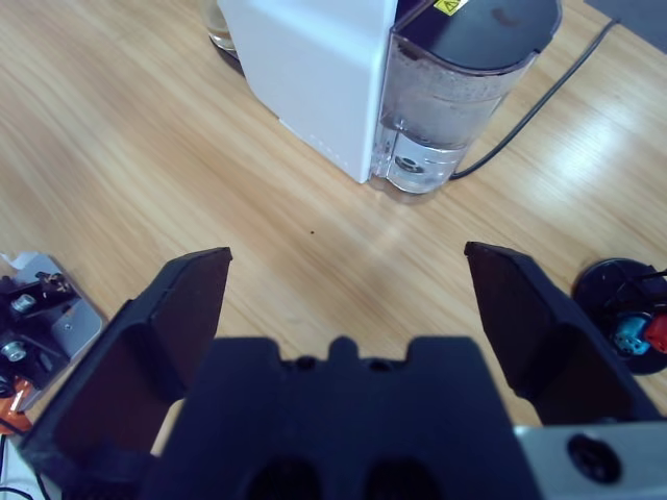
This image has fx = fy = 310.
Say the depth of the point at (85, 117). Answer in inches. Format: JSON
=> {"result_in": 13.9}
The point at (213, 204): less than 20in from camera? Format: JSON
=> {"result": true}
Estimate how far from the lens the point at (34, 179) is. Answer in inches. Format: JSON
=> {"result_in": 13.1}
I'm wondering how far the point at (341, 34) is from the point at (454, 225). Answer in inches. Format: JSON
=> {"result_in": 7.9}
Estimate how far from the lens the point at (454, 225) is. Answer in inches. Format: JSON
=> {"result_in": 12.6}
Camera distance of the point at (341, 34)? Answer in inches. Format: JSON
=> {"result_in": 7.6}
